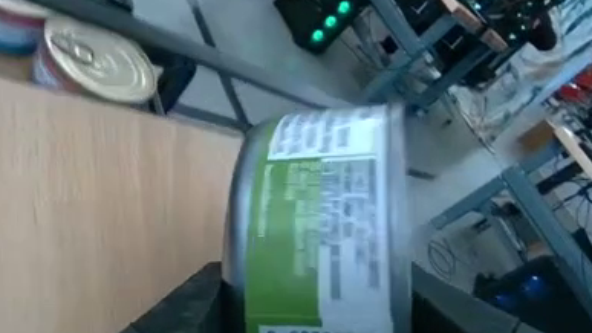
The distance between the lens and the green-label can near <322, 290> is 85 millimetres.
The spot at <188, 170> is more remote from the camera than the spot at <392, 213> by 94 millimetres.
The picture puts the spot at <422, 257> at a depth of 2528 millimetres.
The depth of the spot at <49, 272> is 120 millimetres.
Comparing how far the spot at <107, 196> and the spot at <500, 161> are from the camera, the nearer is the spot at <107, 196>.
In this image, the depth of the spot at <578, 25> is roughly 3948 millimetres.
